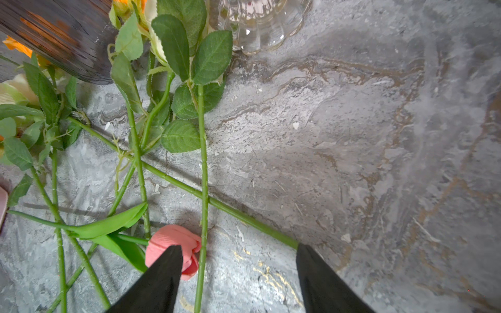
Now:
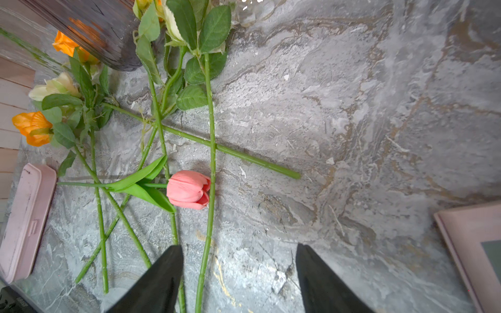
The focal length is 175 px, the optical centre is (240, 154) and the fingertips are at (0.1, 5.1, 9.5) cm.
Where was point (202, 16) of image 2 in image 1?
[196, 39]
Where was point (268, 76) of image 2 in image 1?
[274, 121]
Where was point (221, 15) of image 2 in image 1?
[221, 42]
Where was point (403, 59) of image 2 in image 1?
[436, 129]
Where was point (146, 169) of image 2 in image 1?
[121, 219]
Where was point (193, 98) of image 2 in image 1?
[182, 137]
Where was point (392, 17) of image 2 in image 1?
[424, 76]
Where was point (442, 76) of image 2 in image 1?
[480, 158]
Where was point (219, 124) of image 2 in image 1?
[213, 169]
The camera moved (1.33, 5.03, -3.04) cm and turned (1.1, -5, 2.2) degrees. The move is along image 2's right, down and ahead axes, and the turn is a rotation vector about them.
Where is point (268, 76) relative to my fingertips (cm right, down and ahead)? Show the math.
In image 1: (274, 121)
Lens distortion: small, but non-square pixels can throw off triangulation
Estimated depth ≈ 18.5 cm
Right of the camera ≈ 3.0 cm
Down from the camera ≈ -7.6 cm
Offset = (right, down, depth) - fingertips = (3.0, -7.6, 18.5) - (0.1, 5.1, 9.5) = (2.9, -12.7, 9.0) cm
Between the fingers? no
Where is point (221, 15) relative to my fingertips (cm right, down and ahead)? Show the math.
In image 1: (221, 42)
Lens distortion: small, but non-square pixels can throw off triangulation
Estimated depth ≈ 18.6 cm
Right of the camera ≈ -2.0 cm
Down from the camera ≈ -13.8 cm
Offset = (right, down, depth) - fingertips = (-2.0, -13.8, 18.6) - (0.1, 5.1, 9.5) = (-2.1, -18.9, 9.1) cm
Between the fingers? no
